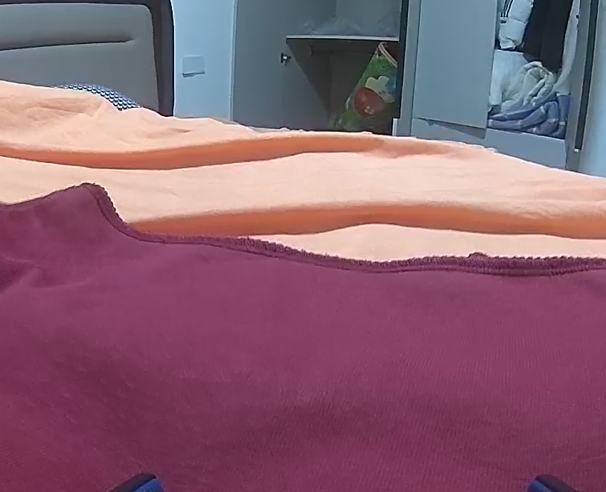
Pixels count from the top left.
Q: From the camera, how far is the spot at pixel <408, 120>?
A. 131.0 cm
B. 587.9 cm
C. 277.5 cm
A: C
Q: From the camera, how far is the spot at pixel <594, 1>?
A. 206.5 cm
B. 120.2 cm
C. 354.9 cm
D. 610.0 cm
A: A
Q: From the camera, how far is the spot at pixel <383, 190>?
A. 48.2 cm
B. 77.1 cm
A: A
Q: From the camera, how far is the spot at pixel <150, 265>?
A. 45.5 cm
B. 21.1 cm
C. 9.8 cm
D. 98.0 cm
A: B
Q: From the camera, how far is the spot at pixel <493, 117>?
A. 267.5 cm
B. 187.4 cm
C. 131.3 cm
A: A
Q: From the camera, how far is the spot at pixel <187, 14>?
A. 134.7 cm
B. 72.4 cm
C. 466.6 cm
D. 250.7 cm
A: D
